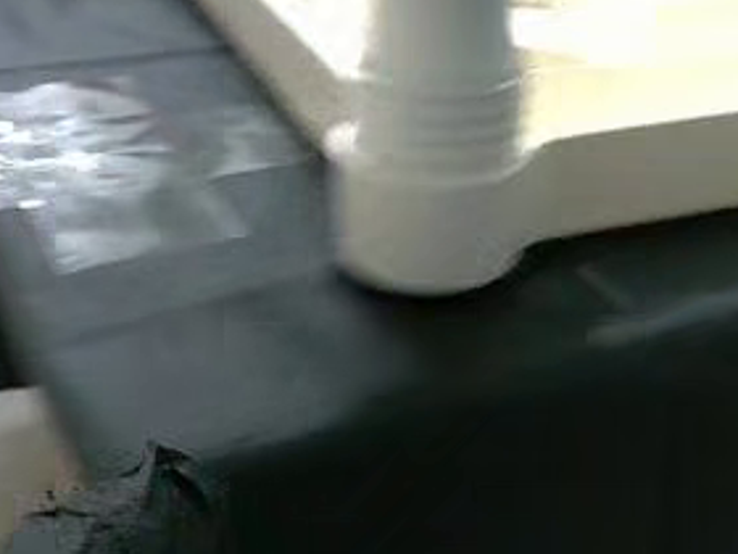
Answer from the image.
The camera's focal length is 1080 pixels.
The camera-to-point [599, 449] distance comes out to 282 millimeters.
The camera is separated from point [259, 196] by 351 millimeters.
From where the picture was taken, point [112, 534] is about 84 millimeters away.
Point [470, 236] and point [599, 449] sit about 67 millimeters from each other.
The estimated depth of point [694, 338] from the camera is 289 millimeters.
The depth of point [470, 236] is 285 millimeters.
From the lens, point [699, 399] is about 291 millimeters away.
